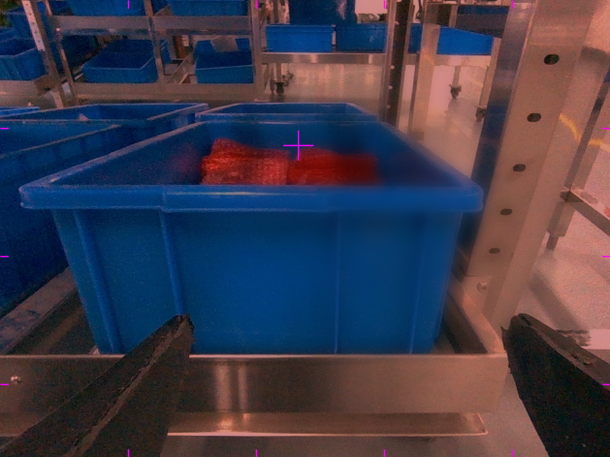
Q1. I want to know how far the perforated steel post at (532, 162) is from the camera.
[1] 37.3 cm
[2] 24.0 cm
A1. [1] 37.3 cm

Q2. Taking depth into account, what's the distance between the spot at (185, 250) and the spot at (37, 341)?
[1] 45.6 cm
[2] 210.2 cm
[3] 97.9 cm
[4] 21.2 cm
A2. [4] 21.2 cm

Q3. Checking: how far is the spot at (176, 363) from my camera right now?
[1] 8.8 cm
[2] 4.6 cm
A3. [1] 8.8 cm

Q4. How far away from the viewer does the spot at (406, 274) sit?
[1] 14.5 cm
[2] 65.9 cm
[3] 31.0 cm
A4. [3] 31.0 cm

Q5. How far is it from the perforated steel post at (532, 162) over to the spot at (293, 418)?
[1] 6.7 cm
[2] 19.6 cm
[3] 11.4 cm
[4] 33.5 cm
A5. [4] 33.5 cm

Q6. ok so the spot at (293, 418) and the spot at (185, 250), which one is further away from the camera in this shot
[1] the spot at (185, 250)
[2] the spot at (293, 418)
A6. [2] the spot at (293, 418)

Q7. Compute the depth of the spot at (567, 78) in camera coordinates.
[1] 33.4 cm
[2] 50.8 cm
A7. [1] 33.4 cm

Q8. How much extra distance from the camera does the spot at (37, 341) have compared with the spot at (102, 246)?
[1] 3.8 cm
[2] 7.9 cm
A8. [2] 7.9 cm

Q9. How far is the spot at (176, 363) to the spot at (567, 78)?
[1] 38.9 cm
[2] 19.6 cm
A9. [1] 38.9 cm

